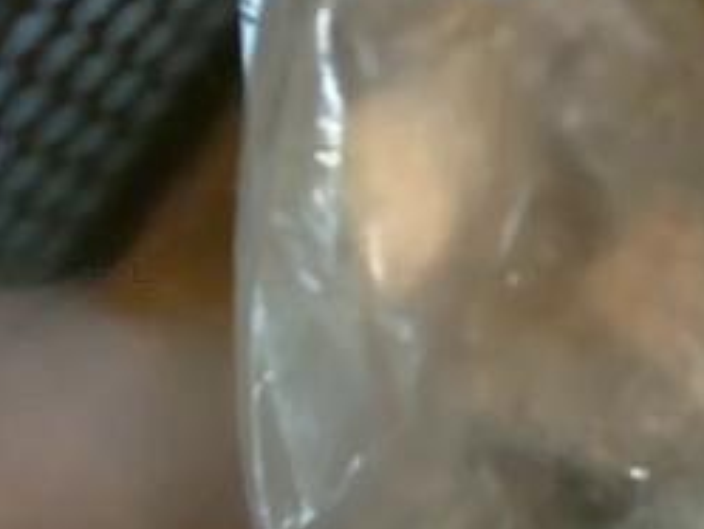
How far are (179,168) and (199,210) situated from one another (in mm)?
36

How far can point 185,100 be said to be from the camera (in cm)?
62.6

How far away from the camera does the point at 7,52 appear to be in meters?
0.543

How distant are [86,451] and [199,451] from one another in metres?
0.101

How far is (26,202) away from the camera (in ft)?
1.967

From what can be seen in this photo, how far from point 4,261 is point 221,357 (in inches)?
5.82

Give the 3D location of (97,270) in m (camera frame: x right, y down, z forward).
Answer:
(-0.169, 0.004, 0.669)

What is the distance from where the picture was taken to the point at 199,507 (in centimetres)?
55.3

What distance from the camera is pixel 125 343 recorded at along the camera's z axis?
645mm

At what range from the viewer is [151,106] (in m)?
0.614

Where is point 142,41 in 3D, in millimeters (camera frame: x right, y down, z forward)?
(-122, -134, 587)

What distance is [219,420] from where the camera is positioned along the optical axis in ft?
1.864

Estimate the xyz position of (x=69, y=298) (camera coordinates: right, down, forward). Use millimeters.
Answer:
(-196, 25, 700)

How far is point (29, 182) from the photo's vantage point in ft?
1.942

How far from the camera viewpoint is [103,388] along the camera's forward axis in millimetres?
643
